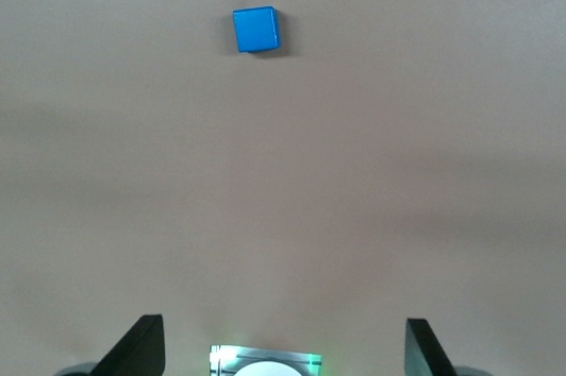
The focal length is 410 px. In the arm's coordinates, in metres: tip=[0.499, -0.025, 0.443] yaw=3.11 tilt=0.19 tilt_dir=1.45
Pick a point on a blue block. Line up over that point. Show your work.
Blue block: at (255, 24)
Where the gripper would land: (310, 126)
Error right in the image ≈ -0.065 m
Error up in the image ≈ 0.136 m
Image right, in the arm's axes = (cos(yaw), sin(yaw)) = (cos(3.11), sin(3.11)) = (-1.000, 0.032)
Image up, in the arm's axes = (-sin(yaw), cos(yaw)) = (-0.032, -1.000)
Move = error right × image right + error up × image up = -0.065 × (-1.000, 0.032) + 0.136 × (-0.032, -1.000) = (0.061, -0.138) m
Target = tip + move = (0.499, -0.025) + (0.061, -0.138) = (0.560, -0.163) m
Length of the move = √(0.061² + (-0.138)²) = 0.151 m
Lined up before the move (within 0.02 m)? 0.151 ≥ 0.02, so no
